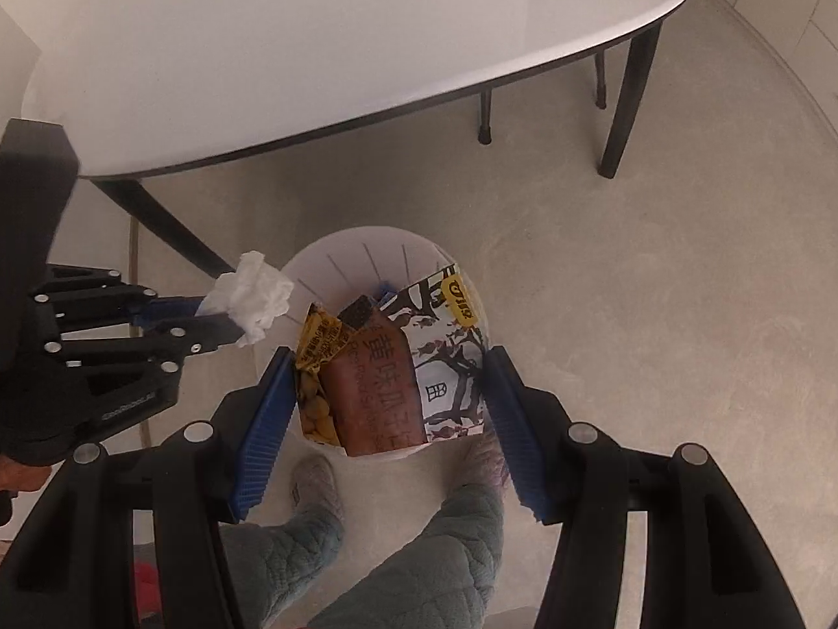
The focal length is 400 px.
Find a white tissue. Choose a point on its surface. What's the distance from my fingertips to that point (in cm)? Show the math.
Where the fingertips would meet: at (391, 366), depth ≈ 12.9 cm
White tissue: at (251, 295), depth ≈ 21.3 cm
Ahead = object depth - fingertip depth = 21.3 - 12.9 = 8.4 cm
Right of the fingertips ≈ -7.7 cm
Down from the fingertips ≈ -1.5 cm
Total distance = sqrt(ahead^2 + right^2 + down^2) = sqrt(8.4^2 + (-7.7)^2 + (-1.5)^2) = 11.5 cm
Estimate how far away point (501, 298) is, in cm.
91.3
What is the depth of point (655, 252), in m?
0.871
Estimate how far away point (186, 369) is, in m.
0.967
